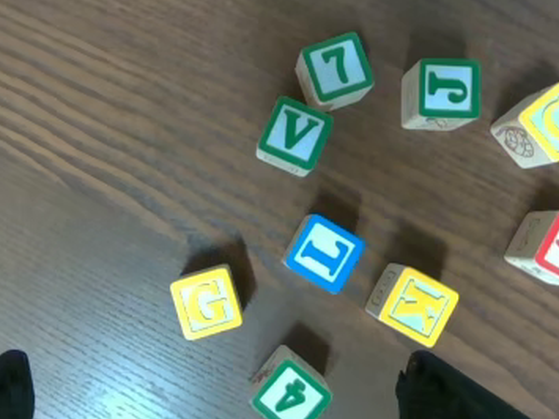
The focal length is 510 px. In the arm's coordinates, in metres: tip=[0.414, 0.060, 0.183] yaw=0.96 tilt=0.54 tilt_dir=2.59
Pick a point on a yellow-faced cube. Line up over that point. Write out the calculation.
Yellow-faced cube: at (205, 301)
Going straight down, the gripper lands at: (220, 296)
Error right in the picture ~ -0.008 m
Error up in the picture ~ -0.003 m
Picture right, in the arm's axes = (cos(yaw), sin(yaw)) = (cos(0.96), sin(0.96)) = (0.574, 0.819)
Picture up, in the arm's axes = (-sin(yaw), cos(yaw)) = (-0.819, 0.574)
Move = error right * picture right + error up * picture up = -0.008 * (0.574, 0.819) + (-0.003) * (-0.819, 0.574) = (-0.002, -0.008) m
New position = tip + move = (0.414, 0.060) + (-0.002, -0.008) = (0.412, 0.052) m
Distance to move = sqrt((-0.002)**2 + (-0.008)**2) = 0.008 m
Lined up to begin with (within 0.02 m)? 0.008 < 0.02, so yes
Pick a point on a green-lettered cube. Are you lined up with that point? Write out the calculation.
Green-lettered cube: at (296, 131)
Going straight down, the gripper lands at: (220, 296)
Error right in the picture ~ 0.037 m
Error up in the picture ~ 0.083 m
Picture right, in the arm's axes = (cos(yaw), sin(yaw)) = (cos(0.96), sin(0.96)) = (0.574, 0.819)
Picture up, in the arm's axes = (-sin(yaw), cos(yaw)) = (-0.819, 0.574)
Move = error right * picture right + error up * picture up = 0.037 * (0.574, 0.819) + 0.083 * (-0.819, 0.574) = (-0.047, 0.078) m
New position = tip + move = (0.414, 0.060) + (-0.047, 0.078) = (0.367, 0.138) m
Distance to move = sqrt((-0.047)**2 + 0.078**2) = 0.091 m
Lined up (within 0.02 m)? 0.091 >= 0.02, so no
